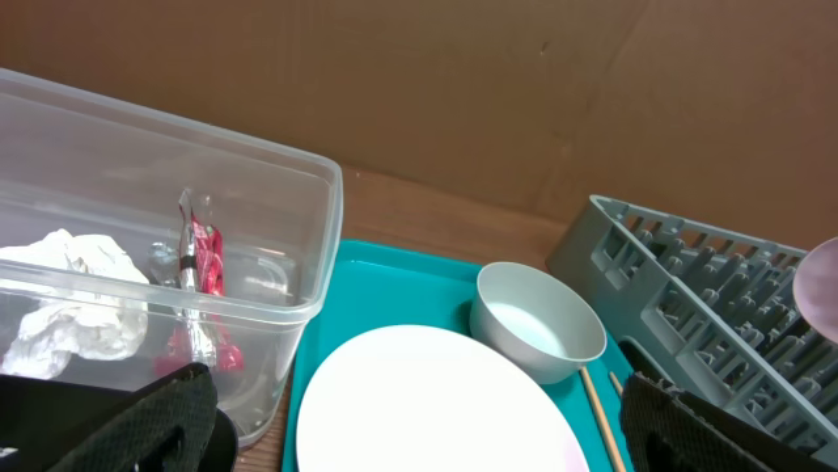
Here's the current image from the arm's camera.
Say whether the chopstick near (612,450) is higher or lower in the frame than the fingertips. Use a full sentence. The chopstick near (612,450) is lower in the frame.
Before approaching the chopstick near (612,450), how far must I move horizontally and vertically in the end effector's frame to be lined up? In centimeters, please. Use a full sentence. In the gripper's own frame, pointing the fingers straight at the chopstick near (612,450) calls for a shift of 14.3 cm right and 20.8 cm down.
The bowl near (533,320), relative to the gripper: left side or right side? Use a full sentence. For alignment with the bowl near (533,320), the direction of travel is right.
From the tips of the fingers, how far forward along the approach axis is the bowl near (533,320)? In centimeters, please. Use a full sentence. The axial distance from the jaws to the bowl near (533,320) is 26.4 cm.
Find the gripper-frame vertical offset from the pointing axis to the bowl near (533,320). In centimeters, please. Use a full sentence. For the arm to point straight at the bowl near (533,320), its up/down shift in gripper coordinates is 18.1 cm down.
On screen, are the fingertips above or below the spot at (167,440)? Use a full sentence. The fingertips appear above the spot at (167,440) in the photo.
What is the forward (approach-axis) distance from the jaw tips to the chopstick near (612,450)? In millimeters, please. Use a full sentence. Only counting the approach direction, the chopstick near (612,450) is forward of the fingertip plane by 142 mm.
